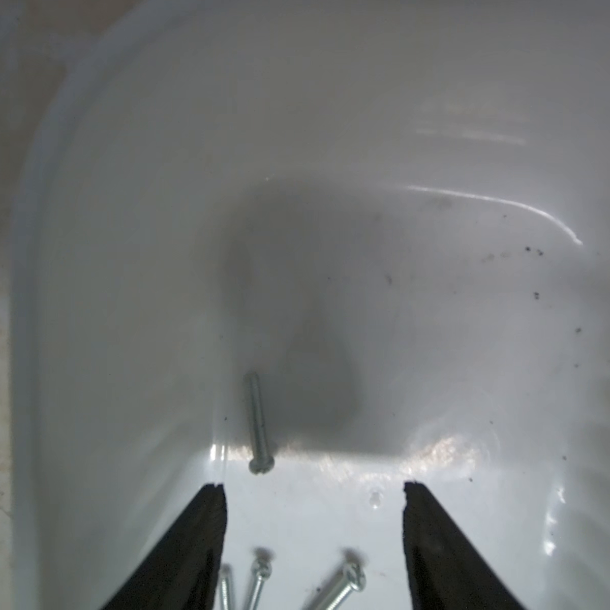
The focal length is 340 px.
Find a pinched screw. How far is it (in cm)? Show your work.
Position in the image: (262, 462)
Opposite edges: (257, 377), (262, 473)
Apparent size = √((262 - 257)² + (473 - 377)²) = 96 px
True size ≈ 3.5 cm
Depth = focal length · true size / apparent size = 340 · 3.5 / 96 = 12.4 cm
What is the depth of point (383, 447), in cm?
12.6
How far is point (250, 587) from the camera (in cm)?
13.4
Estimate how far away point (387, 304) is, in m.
0.119
